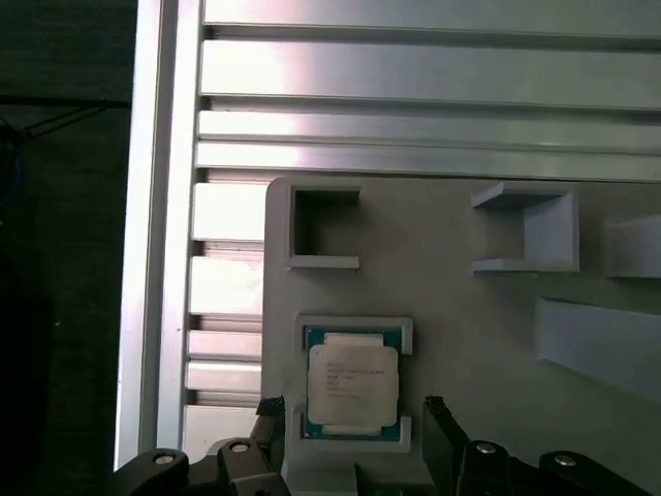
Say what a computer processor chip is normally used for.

Running a computer's instructions

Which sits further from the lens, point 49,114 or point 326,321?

Point 49,114.

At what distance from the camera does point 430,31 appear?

Approximately 22.3cm.

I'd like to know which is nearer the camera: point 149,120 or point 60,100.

Point 149,120.

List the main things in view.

Processor chip, grey board with raised holders, grooved metal surface, black gripper fingers

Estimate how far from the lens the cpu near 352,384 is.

Approximately 19.5cm.

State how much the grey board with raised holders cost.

Can't tell from the photo

